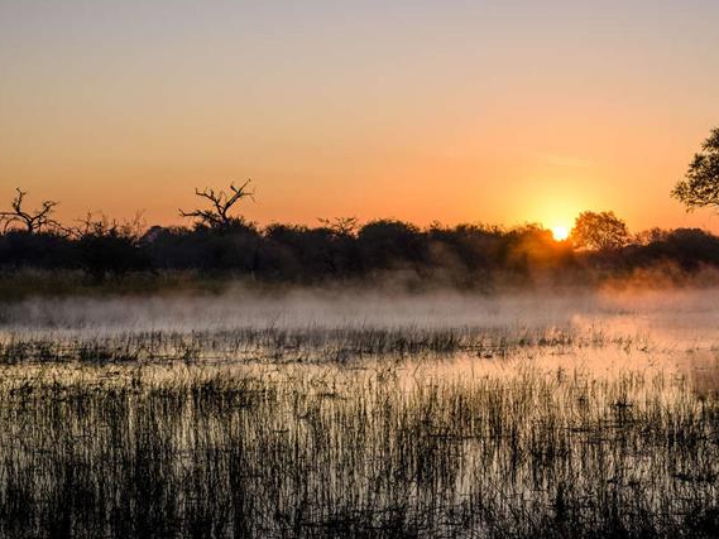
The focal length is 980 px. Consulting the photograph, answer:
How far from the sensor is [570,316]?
1416 inches

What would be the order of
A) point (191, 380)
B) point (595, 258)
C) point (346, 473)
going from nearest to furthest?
point (346, 473), point (191, 380), point (595, 258)

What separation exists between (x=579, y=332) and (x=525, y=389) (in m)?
13.7

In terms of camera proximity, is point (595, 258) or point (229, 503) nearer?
point (229, 503)

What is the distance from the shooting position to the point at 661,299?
1861 inches

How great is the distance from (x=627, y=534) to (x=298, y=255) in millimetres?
51500

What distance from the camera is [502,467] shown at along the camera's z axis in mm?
10680

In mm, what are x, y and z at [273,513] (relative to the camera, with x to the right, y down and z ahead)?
(-805, 2284, 9174)

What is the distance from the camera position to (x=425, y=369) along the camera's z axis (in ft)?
63.2

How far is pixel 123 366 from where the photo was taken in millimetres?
19692

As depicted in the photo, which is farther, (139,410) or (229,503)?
(139,410)

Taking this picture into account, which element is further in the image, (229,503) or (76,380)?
(76,380)

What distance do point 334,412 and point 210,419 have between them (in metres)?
1.73

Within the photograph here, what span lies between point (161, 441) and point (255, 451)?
1171mm

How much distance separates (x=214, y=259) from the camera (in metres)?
56.9

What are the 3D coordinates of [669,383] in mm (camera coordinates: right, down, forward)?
(5311, 1951, 16795)

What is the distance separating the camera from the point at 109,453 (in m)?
11.1

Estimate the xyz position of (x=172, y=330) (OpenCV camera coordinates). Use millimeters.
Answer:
(-5363, 1740, 28083)

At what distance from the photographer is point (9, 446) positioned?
1180 centimetres

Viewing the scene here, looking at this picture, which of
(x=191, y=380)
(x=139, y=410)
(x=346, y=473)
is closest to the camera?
(x=346, y=473)

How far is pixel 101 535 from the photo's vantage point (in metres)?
8.63

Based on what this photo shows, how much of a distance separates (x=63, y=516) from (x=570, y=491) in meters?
4.82

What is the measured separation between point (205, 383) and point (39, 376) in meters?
3.36
